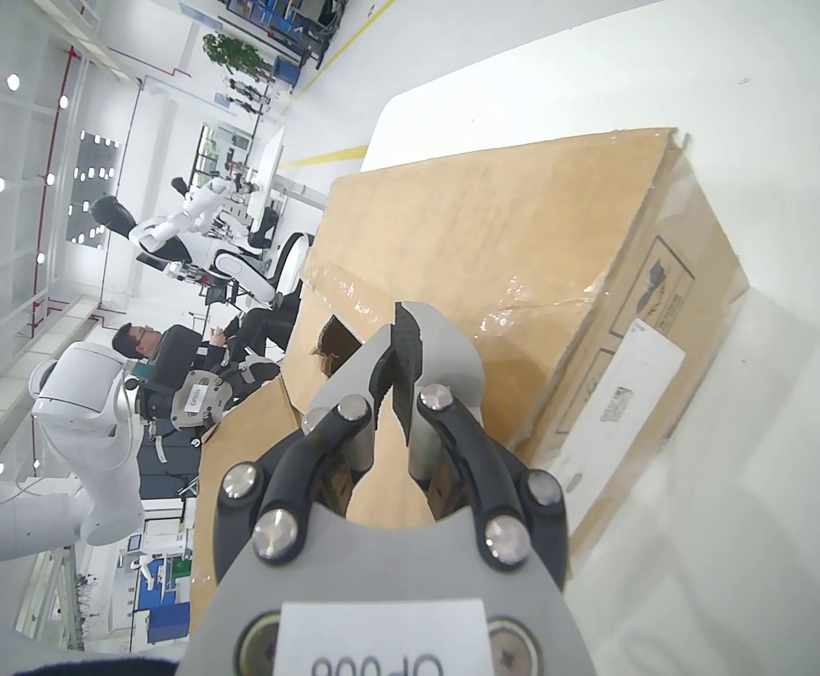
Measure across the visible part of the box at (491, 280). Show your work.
Real size ≈ 31.7 cm
Opposite edges: (328, 205), (701, 378)
Apparent size = √((701 − 328)² + (378 − 205)²) = 411 px
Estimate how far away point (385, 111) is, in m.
0.658
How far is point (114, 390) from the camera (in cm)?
34.7
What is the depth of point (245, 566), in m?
0.050
